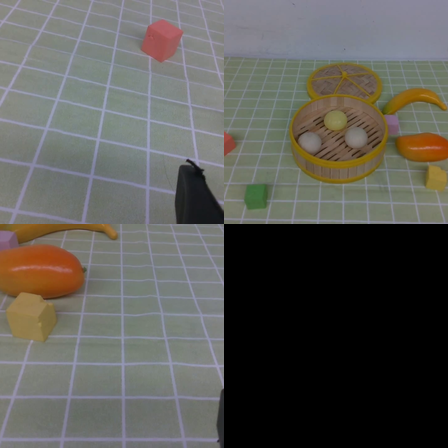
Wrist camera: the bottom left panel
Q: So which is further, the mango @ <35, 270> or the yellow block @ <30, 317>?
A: the mango
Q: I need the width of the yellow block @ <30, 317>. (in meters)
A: I'd put it at 0.05 meters.
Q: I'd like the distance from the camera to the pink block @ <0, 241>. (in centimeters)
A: The camera is 39 centimeters from the pink block @ <0, 241>.
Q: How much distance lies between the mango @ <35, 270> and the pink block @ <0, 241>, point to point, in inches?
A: 4 inches or so.
